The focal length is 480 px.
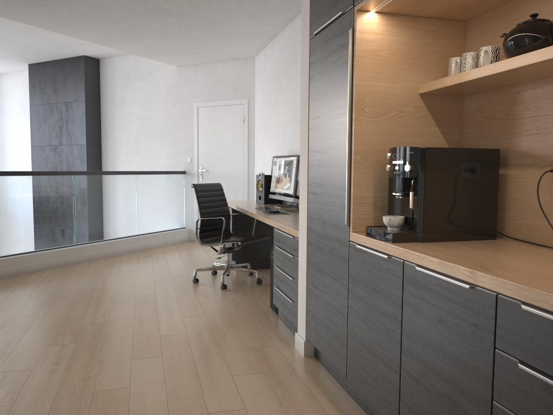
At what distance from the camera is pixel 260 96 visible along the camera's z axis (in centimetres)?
648

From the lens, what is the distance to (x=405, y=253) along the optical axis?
5.94 feet

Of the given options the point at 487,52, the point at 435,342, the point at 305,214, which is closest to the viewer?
the point at 435,342

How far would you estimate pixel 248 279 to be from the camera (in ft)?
16.4

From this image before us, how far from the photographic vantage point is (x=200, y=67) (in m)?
7.20

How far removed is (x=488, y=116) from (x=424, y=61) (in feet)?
1.32

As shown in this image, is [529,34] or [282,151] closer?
[529,34]

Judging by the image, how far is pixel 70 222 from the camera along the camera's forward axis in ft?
18.8

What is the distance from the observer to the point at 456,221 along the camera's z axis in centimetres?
201

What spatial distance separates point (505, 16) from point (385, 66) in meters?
0.54

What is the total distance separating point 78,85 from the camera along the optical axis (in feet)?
26.5

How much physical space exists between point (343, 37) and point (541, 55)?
0.97 meters

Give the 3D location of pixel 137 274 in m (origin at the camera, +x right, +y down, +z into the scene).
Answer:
(-1.50, 0.72, 5.17)

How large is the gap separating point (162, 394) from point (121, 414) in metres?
0.25

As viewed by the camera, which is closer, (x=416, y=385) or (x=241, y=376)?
(x=416, y=385)

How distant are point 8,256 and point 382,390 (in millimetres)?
4498

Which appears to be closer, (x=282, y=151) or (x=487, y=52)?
(x=487, y=52)

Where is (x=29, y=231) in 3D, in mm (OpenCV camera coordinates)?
(-2717, 259, 5277)

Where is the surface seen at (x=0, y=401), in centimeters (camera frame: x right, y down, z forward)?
(-135, 95, 235)

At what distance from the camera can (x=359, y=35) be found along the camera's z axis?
2207mm

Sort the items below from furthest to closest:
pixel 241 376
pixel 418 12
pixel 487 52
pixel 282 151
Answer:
1. pixel 282 151
2. pixel 241 376
3. pixel 418 12
4. pixel 487 52

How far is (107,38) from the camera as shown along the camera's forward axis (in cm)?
577

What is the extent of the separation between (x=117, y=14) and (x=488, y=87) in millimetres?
4031
